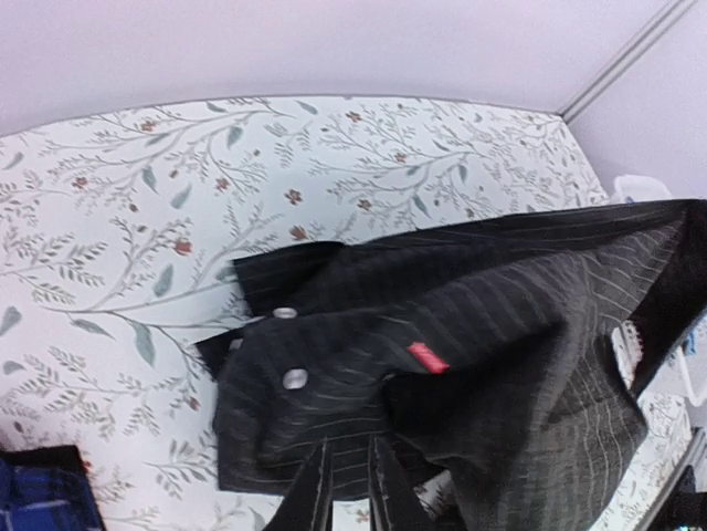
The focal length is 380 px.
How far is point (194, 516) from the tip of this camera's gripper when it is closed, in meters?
0.223

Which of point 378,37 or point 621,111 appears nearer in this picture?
point 378,37

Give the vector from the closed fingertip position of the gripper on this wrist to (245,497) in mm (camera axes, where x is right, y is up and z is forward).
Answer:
(-80, -129, 148)

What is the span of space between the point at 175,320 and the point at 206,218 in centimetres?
9.6

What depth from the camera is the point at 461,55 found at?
1.491 ft

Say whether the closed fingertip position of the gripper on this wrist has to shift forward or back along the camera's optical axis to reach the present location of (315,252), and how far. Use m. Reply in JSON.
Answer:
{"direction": "forward", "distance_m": 0.215}

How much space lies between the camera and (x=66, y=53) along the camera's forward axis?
9.80 inches

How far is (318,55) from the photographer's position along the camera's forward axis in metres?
0.389

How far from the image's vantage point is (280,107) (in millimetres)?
401

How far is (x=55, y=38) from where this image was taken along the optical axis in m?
0.228

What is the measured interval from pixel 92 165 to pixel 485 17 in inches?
19.15

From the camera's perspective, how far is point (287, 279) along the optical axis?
301 millimetres

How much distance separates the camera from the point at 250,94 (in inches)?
15.92

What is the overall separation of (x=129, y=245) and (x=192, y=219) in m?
0.062

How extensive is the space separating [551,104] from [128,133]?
73.4 centimetres

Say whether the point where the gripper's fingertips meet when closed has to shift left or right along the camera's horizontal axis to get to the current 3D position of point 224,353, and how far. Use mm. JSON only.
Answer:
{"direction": "left", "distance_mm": 96}

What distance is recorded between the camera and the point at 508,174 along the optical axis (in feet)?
1.633

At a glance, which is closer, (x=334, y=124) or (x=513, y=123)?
(x=334, y=124)

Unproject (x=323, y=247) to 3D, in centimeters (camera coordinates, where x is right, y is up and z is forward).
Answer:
(-2.2, 1.1, 31.6)

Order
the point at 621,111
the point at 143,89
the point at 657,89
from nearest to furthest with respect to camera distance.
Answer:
the point at 143,89
the point at 657,89
the point at 621,111

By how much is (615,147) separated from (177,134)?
774mm

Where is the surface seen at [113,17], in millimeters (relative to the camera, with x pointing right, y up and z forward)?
(-212, 218, 243)

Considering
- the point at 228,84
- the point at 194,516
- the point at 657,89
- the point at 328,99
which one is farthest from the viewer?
the point at 657,89

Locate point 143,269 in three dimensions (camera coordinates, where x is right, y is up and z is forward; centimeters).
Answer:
(-17.3, -0.7, 28.3)

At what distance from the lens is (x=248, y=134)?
372mm

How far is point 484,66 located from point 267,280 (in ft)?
1.472

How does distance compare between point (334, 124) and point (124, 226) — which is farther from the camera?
point (334, 124)
